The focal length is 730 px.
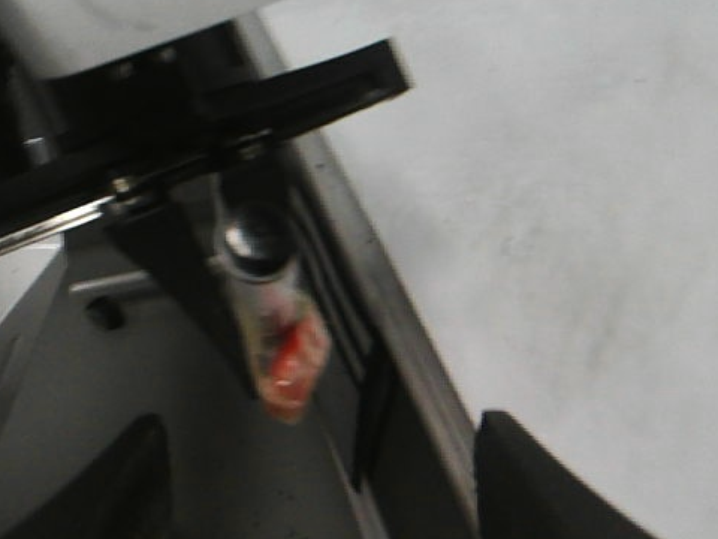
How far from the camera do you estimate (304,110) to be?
213mm

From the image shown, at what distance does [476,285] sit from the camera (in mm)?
307

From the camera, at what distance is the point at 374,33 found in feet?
1.277

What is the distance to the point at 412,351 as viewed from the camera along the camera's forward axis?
0.314 m

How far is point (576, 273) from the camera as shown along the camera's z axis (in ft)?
0.925

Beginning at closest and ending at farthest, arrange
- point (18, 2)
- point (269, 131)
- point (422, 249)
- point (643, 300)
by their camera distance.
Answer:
point (18, 2)
point (269, 131)
point (643, 300)
point (422, 249)

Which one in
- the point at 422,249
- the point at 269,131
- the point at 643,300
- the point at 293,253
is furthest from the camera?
the point at 422,249

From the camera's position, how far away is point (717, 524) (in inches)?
9.16

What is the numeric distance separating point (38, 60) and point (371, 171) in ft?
0.774

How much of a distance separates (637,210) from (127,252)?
0.181 m

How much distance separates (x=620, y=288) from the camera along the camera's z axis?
0.270 meters

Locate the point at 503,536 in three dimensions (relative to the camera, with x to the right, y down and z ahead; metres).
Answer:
(0.019, 0.035, 0.097)

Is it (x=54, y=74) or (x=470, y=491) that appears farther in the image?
(x=470, y=491)

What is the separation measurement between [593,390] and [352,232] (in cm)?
14.1

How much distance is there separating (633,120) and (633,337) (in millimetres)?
84

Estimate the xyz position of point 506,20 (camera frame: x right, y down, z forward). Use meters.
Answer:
(0.067, -0.114, 0.340)

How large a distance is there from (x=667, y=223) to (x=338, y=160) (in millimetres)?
168

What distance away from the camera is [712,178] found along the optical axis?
0.858 ft

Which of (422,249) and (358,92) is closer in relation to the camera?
(358,92)

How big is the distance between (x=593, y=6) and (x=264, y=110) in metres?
0.181

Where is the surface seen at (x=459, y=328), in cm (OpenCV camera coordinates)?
(4.2, 2.4, 30.4)

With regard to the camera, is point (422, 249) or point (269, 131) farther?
point (422, 249)

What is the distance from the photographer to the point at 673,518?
24.0 cm
